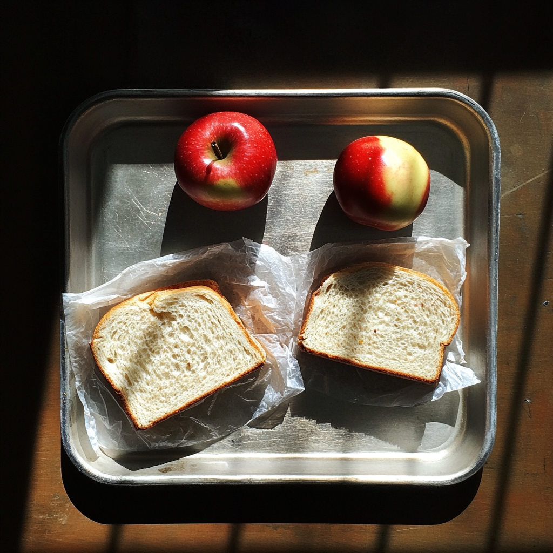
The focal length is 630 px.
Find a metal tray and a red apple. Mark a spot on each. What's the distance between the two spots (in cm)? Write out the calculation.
Metal tray: pixel (290, 221), depth ≈ 50.5 cm
Red apple: pixel (226, 161), depth ≈ 46.1 cm
Difference across the image ≈ 6.2 cm
Depth difference = 50.5 - 46.1 = 4.4 cm
Distance = √(difference across the image² + depth difference²) = √(6.2² + 4.4²) = 7.6 cm
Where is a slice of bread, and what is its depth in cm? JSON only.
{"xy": [173, 350], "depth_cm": 48.6}
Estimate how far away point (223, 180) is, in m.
0.458
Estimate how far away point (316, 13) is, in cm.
51.0
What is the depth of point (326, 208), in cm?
50.5
